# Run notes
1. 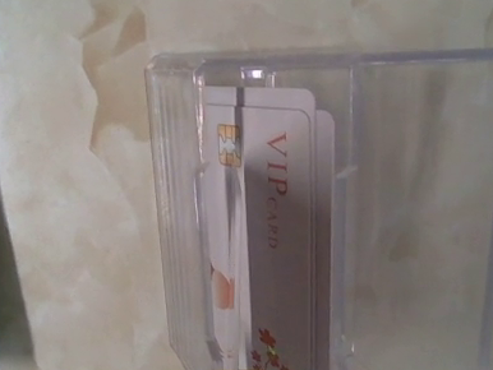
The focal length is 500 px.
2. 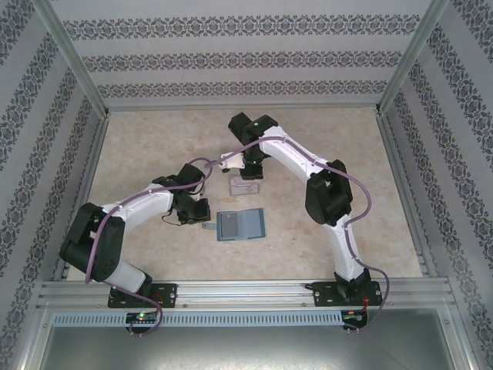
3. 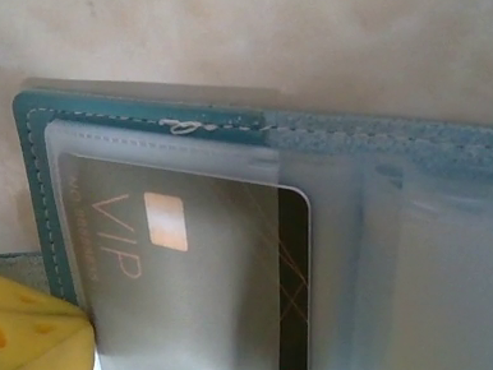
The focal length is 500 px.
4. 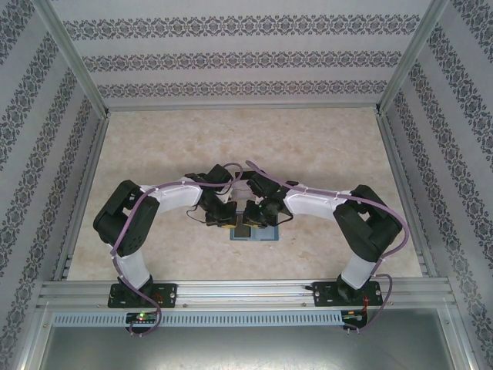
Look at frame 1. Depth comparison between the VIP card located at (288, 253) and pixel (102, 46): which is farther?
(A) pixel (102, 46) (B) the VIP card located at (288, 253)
(A) pixel (102, 46)
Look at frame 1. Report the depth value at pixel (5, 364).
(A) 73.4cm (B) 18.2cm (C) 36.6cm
(B) 18.2cm
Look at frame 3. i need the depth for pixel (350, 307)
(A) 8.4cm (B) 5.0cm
(A) 8.4cm
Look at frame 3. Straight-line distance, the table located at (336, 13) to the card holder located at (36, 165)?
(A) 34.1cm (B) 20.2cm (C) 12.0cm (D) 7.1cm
(D) 7.1cm
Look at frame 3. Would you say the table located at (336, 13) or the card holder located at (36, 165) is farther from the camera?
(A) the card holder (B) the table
(A) the card holder
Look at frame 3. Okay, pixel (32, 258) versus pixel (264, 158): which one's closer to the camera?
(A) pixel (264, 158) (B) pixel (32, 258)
(A) pixel (264, 158)
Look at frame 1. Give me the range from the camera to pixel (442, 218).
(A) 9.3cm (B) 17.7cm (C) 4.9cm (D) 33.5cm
(B) 17.7cm
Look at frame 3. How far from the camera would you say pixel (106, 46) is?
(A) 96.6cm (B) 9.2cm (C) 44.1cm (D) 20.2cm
(B) 9.2cm
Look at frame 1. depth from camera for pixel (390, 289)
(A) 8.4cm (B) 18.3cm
(B) 18.3cm
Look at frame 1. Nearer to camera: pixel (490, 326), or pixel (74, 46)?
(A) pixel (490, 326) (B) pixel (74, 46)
(B) pixel (74, 46)
